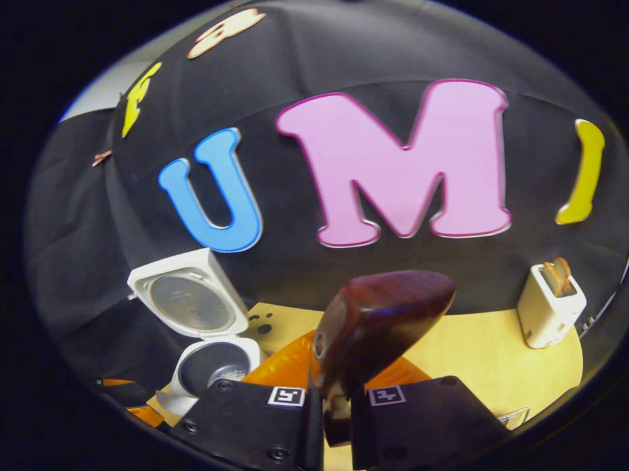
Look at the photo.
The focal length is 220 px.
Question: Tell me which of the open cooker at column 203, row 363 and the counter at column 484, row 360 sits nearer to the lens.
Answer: It's the counter.

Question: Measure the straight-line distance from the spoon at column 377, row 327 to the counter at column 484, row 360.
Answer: My estimate is 54.0 cm.

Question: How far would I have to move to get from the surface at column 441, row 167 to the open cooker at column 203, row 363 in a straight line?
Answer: It's about 67.7 cm.

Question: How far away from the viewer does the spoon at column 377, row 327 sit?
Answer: Looks like 4.7 cm.

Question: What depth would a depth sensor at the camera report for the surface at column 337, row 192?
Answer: Somewhere near 33.2 cm.

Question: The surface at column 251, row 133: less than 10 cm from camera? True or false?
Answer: False.

